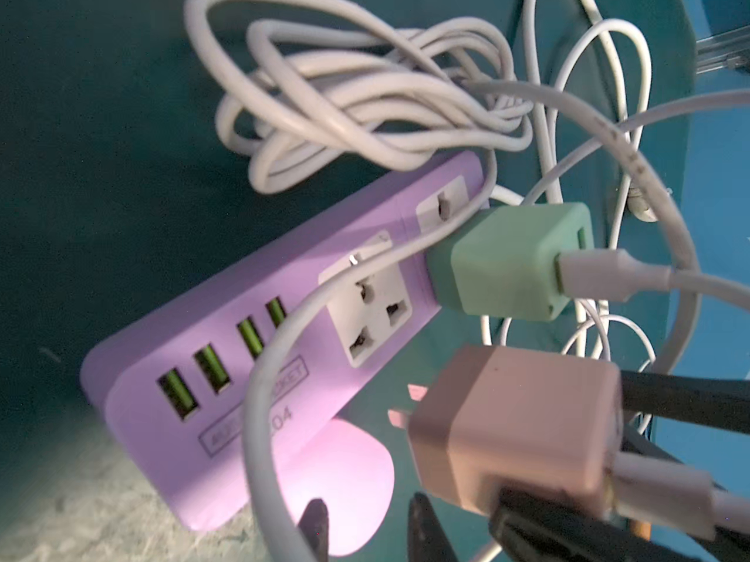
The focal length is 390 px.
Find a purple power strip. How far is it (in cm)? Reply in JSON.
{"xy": [185, 450], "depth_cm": 9.6}
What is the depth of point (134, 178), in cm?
10.9
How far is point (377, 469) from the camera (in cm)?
16.2
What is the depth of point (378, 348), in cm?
13.6
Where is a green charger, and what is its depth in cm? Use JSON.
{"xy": [495, 274], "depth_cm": 13.5}
